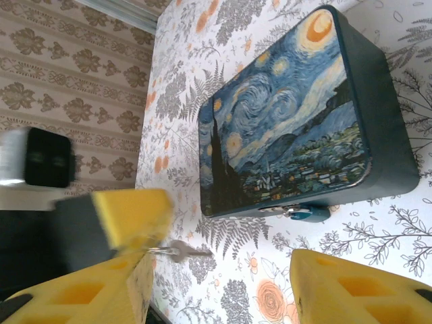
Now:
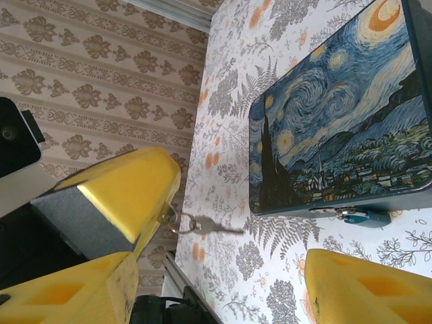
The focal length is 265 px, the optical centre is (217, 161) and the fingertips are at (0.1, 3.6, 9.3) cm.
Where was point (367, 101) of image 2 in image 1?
[307, 105]
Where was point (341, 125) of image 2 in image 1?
[285, 127]
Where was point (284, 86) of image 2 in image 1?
[231, 90]
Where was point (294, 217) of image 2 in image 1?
[244, 217]
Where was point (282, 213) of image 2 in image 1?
[233, 214]
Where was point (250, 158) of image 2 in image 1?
[200, 161]
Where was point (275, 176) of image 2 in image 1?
[226, 178]
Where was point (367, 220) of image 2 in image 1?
[310, 215]
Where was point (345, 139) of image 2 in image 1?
[289, 141]
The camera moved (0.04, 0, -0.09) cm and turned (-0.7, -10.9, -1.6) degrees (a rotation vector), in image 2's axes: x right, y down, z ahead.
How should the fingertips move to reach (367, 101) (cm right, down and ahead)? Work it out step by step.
Same point in image 1: (307, 105)
Lens distortion: small
Corrected for the turn = (307, 105) rotated by (0.7, 10.9, 1.6) degrees = (370, 100)
Disparity in x = 370 − 367 = 3 px, too small to triangulate
Depth ≈ 16.3 cm
Right of the camera = (x − centre x) × depth / focal length = (367 − 217) × 16.3 / 265 = 9.2 cm
Down from the camera = (y − centre y) × depth / focal length = (101 − 161) × 16.3 / 265 = -3.7 cm
Offset = (right, down, depth) − fingertips = (9.2, -3.7, 16.3) − (0.1, 3.6, 9.3) = (9.1, -7.3, 7.0) cm
Is that point where the fingertips would close? no
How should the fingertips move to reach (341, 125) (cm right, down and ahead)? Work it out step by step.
Same point in image 1: (285, 127)
Lens distortion: small
Corrected for the turn = (285, 127) rotated by (0.7, 10.9, 1.6) degrees = (343, 124)
Disparity in x = 343 − 341 = 2 px, too small to triangulate
Depth ≈ 17.9 cm
Right of the camera = (x − centre x) × depth / focal length = (341 − 217) × 17.9 / 265 = 8.4 cm
Down from the camera = (y − centre y) × depth / focal length = (125 − 161) × 17.9 / 265 = -2.4 cm
Offset = (right, down, depth) − fingertips = (8.4, -2.4, 17.9) − (0.1, 3.6, 9.3) = (8.3, -6.0, 8.6) cm
Is that point where the fingertips would close? no
